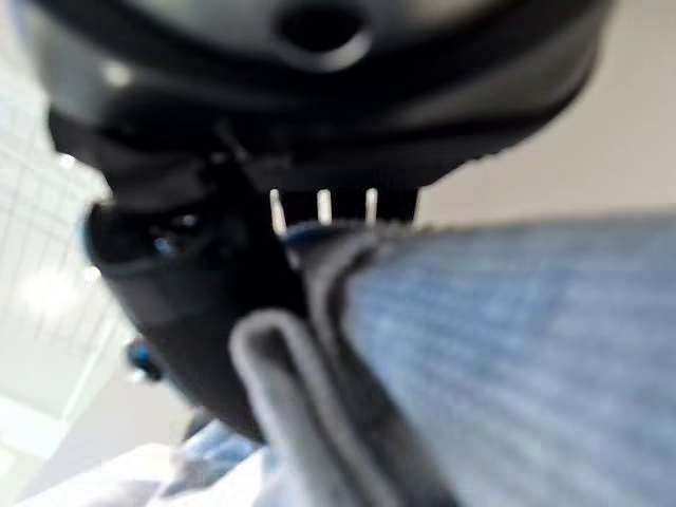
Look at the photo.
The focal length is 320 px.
Which is nearer in depth, the point at 221,357 or the point at 540,451?
=> The point at 540,451
How far from the point at 241,357 is the point at 540,451 (cm)?
=> 5.3 cm
i need the depth for the point at 445,340
Give it in cm.
=> 5.2 cm
Depth to the point at 241,357, please. Give it in cm.
=> 6.7 cm
Work out how far the point at 348,490 is from the camera's viewpoint. Give it in cm.
=> 5.8 cm
Range to the point at 504,150 (cm)?
=> 6.2 cm
